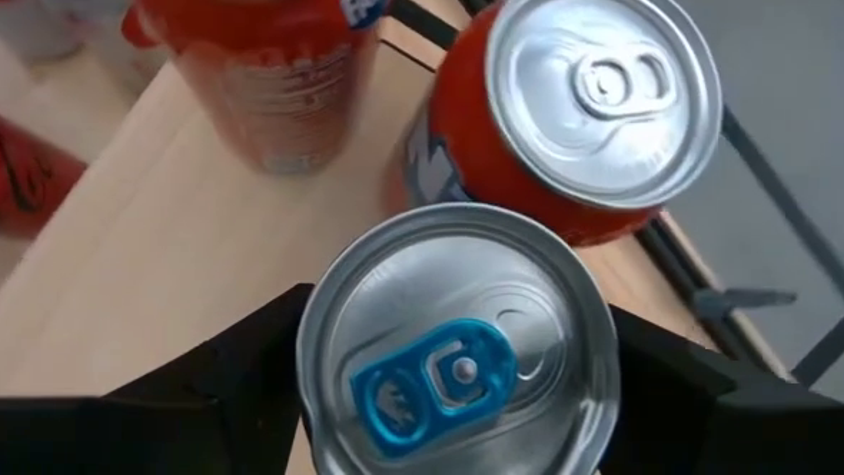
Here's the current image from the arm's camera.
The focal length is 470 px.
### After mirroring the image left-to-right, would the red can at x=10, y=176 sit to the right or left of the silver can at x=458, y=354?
right

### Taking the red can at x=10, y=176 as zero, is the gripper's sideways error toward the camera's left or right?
right

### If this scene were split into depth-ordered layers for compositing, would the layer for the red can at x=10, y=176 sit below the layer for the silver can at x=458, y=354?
yes

